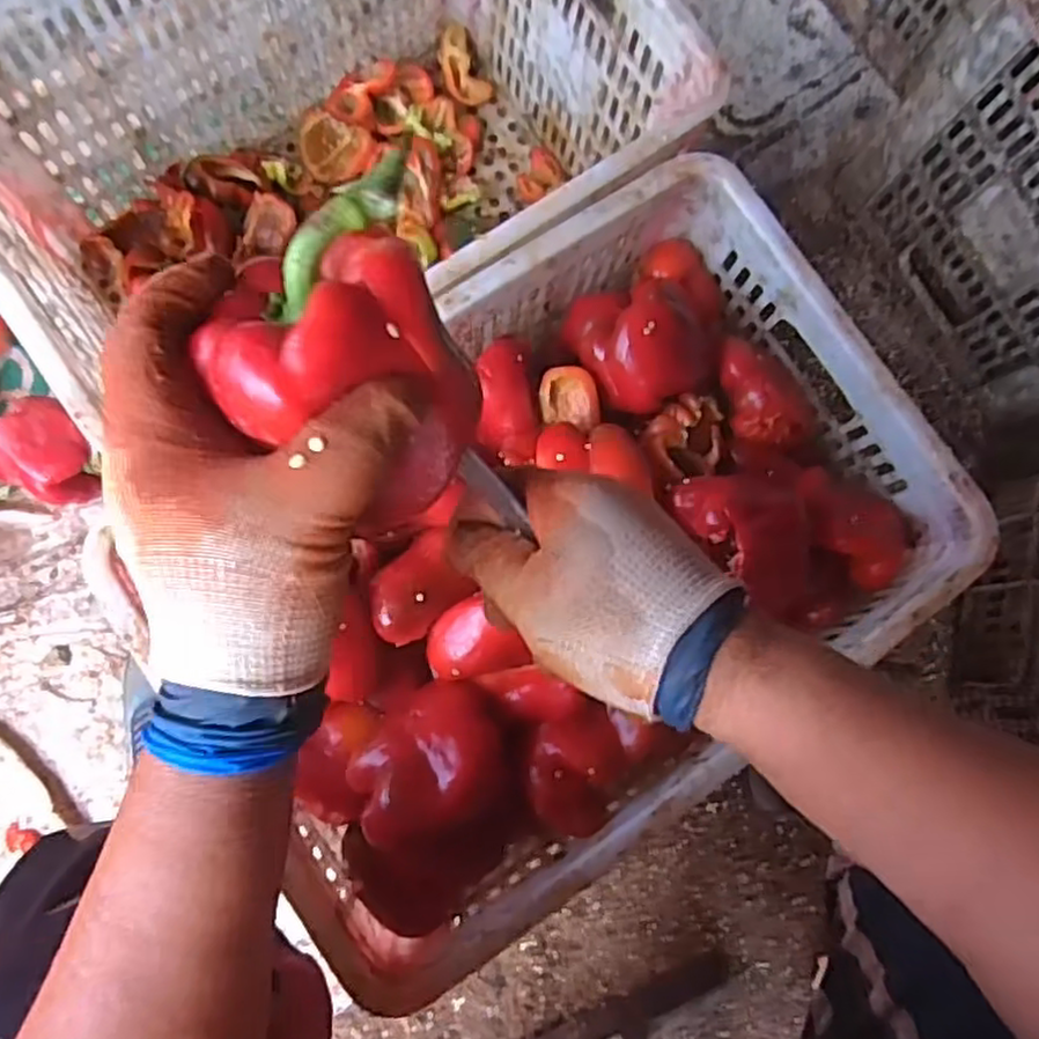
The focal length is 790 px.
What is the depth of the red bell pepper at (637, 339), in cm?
59.1
